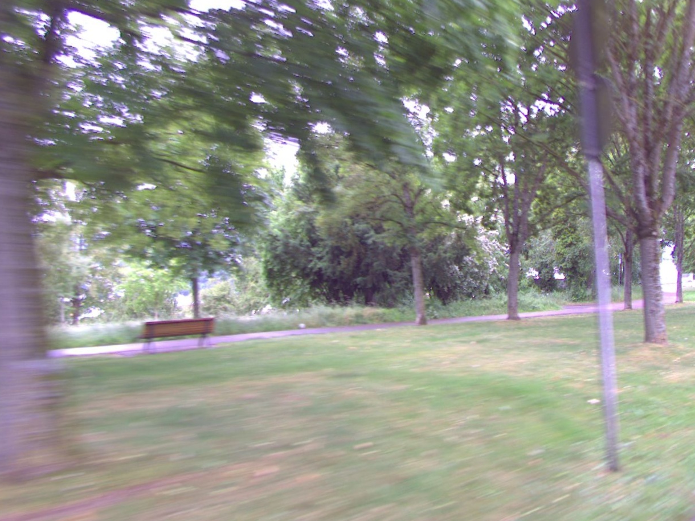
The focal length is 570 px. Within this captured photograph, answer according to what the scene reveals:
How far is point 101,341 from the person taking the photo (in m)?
17.0

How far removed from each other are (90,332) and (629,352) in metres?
15.3

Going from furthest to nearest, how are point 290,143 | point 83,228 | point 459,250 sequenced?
point 459,250
point 83,228
point 290,143

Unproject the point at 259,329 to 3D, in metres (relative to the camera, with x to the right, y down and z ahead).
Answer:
(-3.02, 2.31, 19.92)

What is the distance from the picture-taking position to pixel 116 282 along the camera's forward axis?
131ft

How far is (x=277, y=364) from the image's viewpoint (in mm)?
8454

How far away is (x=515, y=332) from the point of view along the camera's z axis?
13.6 meters

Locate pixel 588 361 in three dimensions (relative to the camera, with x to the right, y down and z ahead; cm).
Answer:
(371, 149, 841)

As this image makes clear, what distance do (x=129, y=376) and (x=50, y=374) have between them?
3.92 feet

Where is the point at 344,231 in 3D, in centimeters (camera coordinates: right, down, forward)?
(-7, -125, 2552)

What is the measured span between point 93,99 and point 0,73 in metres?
0.71

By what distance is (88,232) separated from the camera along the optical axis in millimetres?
14282

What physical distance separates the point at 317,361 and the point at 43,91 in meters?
5.54

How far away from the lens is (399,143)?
5.24 metres

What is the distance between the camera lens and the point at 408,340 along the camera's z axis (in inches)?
494

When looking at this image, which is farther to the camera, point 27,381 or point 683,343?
point 683,343

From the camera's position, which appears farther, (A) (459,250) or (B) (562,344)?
(A) (459,250)

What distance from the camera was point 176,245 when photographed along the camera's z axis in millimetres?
19909

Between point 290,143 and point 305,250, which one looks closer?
point 290,143

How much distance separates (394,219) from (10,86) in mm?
14779

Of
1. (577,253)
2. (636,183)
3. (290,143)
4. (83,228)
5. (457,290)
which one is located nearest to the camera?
(290,143)

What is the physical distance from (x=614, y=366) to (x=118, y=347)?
12905 mm

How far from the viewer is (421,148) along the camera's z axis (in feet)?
18.0
